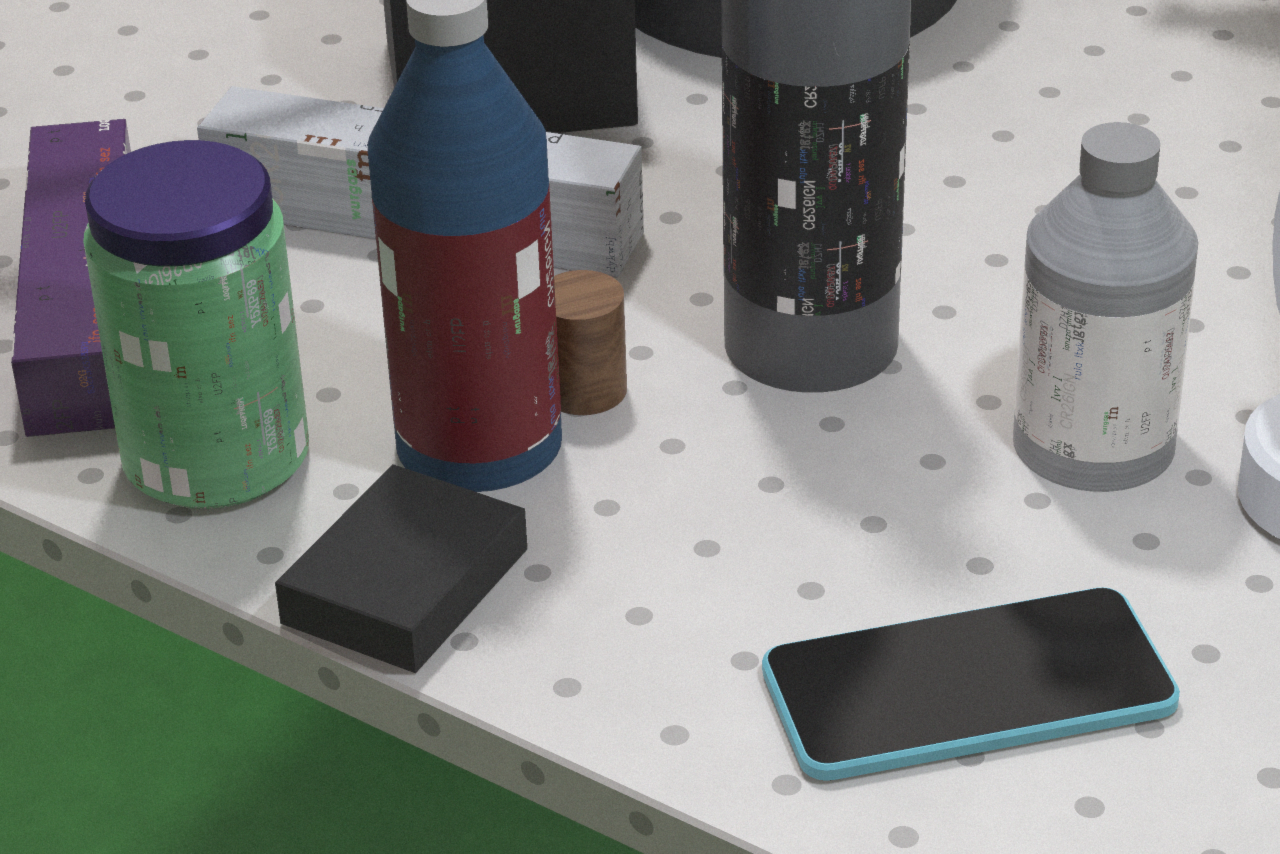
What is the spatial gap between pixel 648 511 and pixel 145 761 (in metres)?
1.215

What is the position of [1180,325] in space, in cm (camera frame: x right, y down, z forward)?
(21.2, -4.0, 112.0)

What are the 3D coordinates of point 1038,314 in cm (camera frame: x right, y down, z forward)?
(15.7, -4.4, 112.3)

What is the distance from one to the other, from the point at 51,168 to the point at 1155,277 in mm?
511

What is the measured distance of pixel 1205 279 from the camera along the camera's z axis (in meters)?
1.274

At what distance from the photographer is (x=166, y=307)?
43.03 inches

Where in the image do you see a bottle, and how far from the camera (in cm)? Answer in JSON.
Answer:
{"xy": [1105, 320], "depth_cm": 110.4}

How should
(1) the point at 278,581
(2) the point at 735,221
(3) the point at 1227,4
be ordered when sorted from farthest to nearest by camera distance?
(3) the point at 1227,4 → (2) the point at 735,221 → (1) the point at 278,581

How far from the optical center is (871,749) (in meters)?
1.027

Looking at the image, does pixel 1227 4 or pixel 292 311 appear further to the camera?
pixel 1227 4

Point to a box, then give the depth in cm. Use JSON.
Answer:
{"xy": [402, 567], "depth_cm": 109.3}

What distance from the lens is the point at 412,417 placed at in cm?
115.4

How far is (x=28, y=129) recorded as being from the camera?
1402 mm

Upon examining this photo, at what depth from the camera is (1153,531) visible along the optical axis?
113.4 centimetres

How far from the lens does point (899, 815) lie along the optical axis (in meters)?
1.012

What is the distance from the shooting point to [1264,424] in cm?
113.0

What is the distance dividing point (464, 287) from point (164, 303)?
11.5cm

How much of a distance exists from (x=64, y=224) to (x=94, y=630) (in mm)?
1192

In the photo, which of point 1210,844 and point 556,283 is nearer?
point 1210,844
